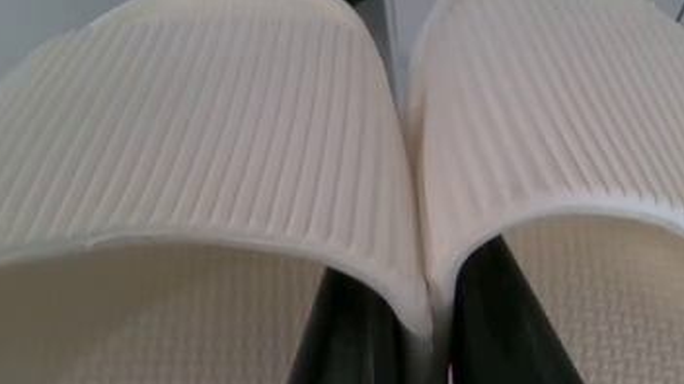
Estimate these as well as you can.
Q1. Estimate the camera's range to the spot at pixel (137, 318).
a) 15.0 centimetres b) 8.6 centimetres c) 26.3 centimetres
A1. a

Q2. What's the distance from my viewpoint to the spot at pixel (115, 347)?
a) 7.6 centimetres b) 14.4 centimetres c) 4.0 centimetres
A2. b

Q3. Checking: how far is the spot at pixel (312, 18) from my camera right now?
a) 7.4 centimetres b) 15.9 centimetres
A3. b

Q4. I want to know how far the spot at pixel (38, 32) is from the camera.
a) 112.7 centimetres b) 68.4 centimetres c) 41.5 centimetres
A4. a

